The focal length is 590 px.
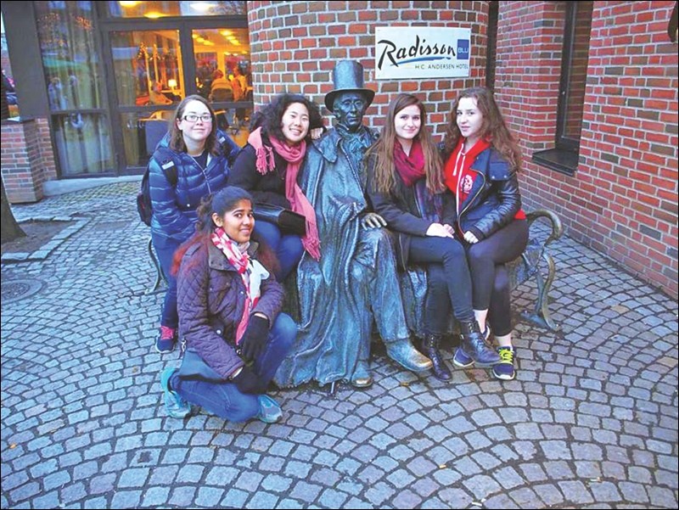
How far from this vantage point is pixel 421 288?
3621 millimetres

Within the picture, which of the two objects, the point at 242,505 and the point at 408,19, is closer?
the point at 242,505

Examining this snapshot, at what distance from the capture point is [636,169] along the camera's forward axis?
4.98 metres

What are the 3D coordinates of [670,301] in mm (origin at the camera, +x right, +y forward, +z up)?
(2425, 4340, -342)

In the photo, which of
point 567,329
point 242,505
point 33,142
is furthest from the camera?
point 33,142

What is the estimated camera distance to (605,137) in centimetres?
545

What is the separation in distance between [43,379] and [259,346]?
1.63 metres

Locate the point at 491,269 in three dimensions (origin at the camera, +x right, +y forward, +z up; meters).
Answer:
(0.92, 3.58, -0.09)

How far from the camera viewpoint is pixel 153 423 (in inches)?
126

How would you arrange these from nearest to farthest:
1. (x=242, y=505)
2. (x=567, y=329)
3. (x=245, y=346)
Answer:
(x=242, y=505)
(x=245, y=346)
(x=567, y=329)

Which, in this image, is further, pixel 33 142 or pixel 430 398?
pixel 33 142

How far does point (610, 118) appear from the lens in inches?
209

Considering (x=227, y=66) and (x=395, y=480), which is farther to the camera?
(x=227, y=66)

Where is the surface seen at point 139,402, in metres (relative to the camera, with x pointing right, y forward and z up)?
(-1.16, 3.44, -0.86)

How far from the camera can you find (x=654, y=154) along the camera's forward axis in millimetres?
4750

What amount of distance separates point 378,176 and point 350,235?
41 cm

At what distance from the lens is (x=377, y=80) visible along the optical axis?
4.62 metres

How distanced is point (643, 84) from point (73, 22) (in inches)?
320

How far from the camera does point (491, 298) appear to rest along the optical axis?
3609 millimetres

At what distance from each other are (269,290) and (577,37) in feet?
17.7

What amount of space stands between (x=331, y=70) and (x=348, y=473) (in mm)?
3037

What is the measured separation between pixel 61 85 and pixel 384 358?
791 centimetres

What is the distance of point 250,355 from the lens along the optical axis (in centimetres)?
305
